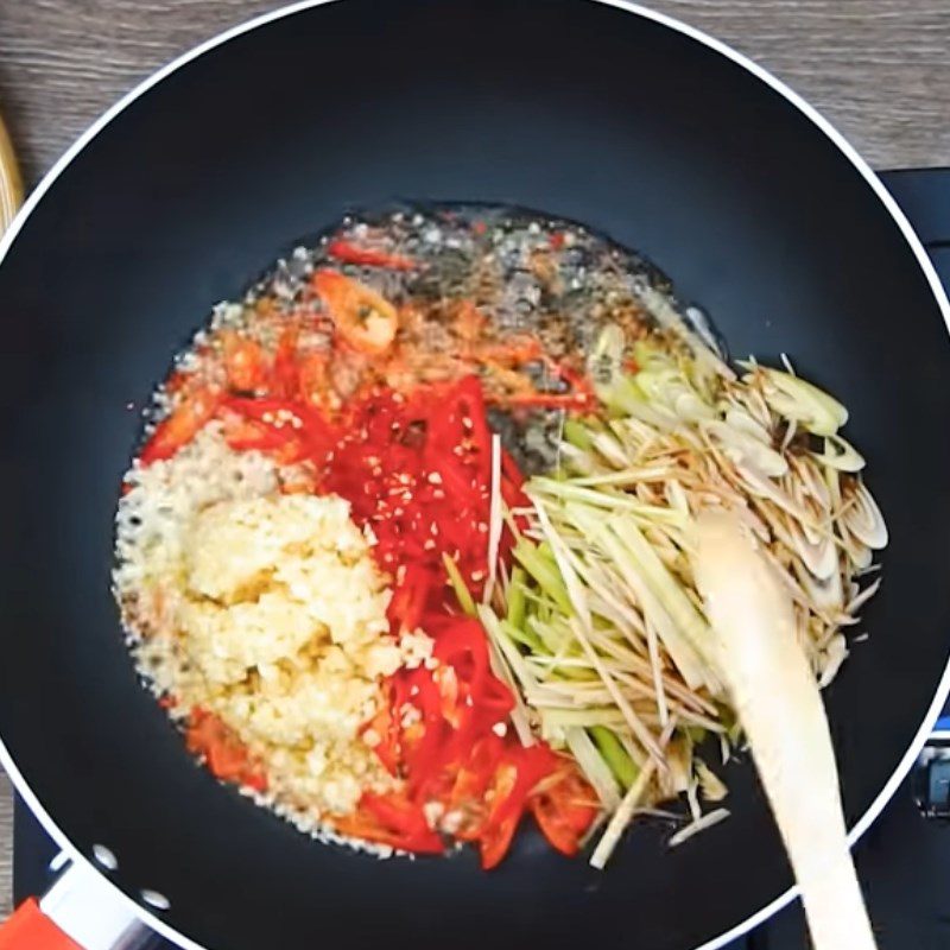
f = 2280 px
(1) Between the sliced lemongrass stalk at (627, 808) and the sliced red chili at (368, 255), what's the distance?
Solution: about 0.195 m
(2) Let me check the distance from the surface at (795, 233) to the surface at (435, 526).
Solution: about 0.146 m
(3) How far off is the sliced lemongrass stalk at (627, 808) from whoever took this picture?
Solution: about 0.693 m
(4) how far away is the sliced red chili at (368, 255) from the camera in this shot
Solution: about 0.736 m
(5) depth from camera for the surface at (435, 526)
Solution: about 0.715 m
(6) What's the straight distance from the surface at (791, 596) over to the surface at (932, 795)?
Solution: about 0.072 m
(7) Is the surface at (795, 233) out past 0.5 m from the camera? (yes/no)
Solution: yes
